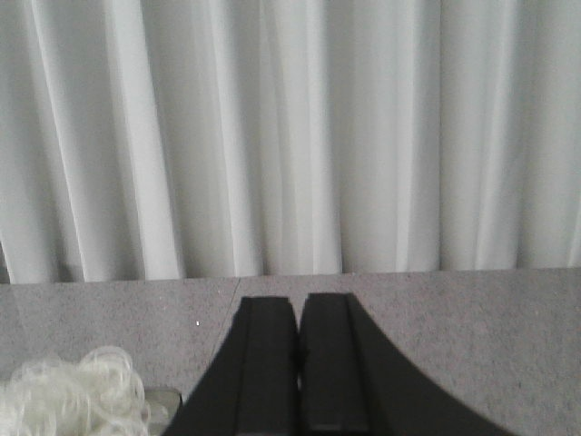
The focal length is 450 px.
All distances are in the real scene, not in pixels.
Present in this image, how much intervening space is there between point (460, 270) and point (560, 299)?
0.473 feet

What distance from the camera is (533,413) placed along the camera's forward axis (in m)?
0.419

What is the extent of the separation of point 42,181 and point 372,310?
0.572 metres

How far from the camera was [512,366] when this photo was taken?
0.487 m

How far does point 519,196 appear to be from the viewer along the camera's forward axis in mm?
692

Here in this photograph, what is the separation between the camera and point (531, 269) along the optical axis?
0.706 metres

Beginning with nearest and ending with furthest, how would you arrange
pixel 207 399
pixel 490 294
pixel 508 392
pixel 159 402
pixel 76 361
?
pixel 207 399, pixel 159 402, pixel 508 392, pixel 76 361, pixel 490 294

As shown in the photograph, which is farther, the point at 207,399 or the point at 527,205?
the point at 527,205

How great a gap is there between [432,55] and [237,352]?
25.15 inches

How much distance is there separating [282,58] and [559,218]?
49.4 centimetres

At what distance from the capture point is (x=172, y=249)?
0.742 m

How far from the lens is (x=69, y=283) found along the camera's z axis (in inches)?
30.12

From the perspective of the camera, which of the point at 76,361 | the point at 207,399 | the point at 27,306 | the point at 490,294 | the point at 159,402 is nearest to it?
the point at 207,399

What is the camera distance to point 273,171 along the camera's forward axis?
2.369 ft

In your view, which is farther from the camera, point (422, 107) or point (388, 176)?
point (388, 176)

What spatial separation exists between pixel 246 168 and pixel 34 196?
1.186 ft

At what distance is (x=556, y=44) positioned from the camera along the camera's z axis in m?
0.633

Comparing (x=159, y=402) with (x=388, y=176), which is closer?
(x=159, y=402)

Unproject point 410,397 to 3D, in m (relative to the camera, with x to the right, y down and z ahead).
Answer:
(0.019, 0.029, 0.070)

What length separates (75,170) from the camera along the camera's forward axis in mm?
709

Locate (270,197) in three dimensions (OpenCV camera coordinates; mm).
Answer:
(-28, -16, 738)

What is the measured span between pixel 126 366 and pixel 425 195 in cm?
49.8

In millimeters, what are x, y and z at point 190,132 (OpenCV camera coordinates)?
(-155, -119, 709)
